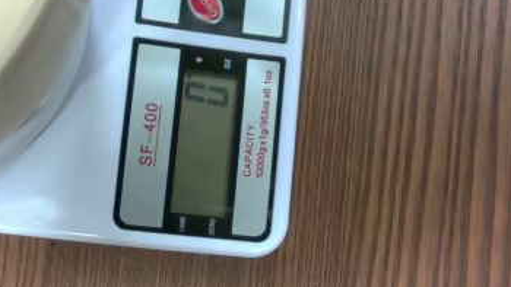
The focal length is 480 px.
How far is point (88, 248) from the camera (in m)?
0.183
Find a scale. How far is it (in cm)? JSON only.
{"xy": [155, 169], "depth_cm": 16.5}
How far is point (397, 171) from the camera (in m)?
0.184
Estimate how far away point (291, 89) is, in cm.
17.1
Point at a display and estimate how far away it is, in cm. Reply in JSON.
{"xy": [208, 104], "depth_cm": 16.8}
